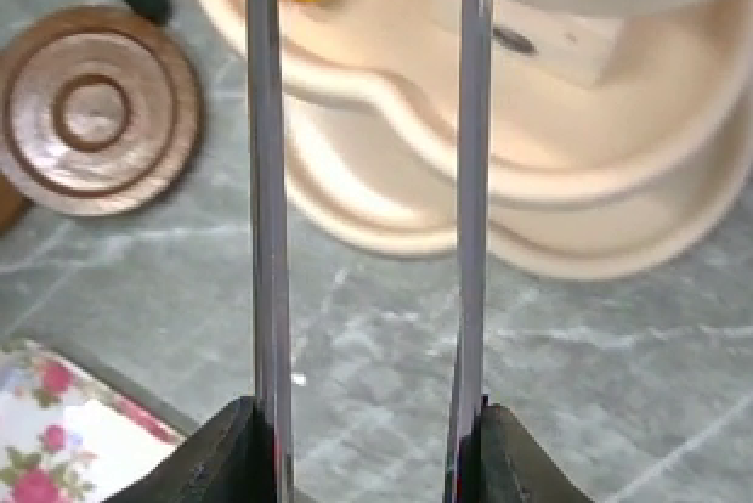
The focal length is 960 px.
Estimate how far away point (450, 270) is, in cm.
48.1
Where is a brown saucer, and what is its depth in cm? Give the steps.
Position in the image: (88, 95)
Edge pixels: (92, 8), (92, 215)
Size in the image = 215 - 8 = 207 px
Real size ≈ 10.6 cm
Depth = focal length * real size / size in the image = 960 * 10.6 / 207 = 49.2 cm
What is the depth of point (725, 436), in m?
0.465
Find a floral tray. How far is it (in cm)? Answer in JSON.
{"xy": [40, 441], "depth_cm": 50.3}
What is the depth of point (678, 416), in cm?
46.7
